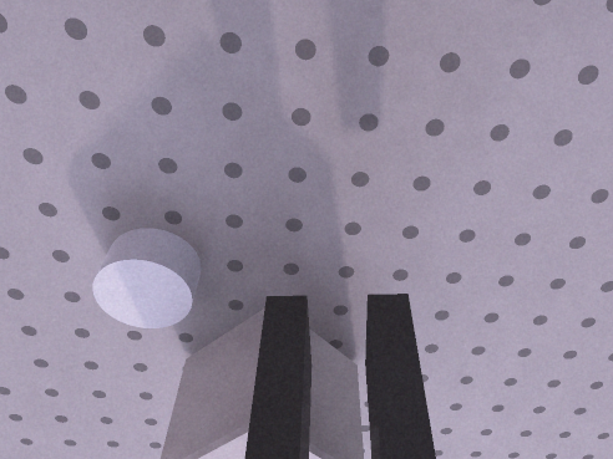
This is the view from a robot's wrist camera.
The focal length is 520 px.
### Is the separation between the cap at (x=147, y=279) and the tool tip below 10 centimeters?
yes

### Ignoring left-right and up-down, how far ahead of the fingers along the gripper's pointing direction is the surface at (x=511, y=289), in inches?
The surface at (x=511, y=289) is 1.0 inches ahead.

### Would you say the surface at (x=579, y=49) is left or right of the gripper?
From what I can see, right.

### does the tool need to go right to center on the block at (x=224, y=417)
no

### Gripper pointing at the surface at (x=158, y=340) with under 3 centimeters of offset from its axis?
no

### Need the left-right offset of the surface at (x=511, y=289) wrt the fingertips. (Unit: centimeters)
Something like 5.0 centimeters right.

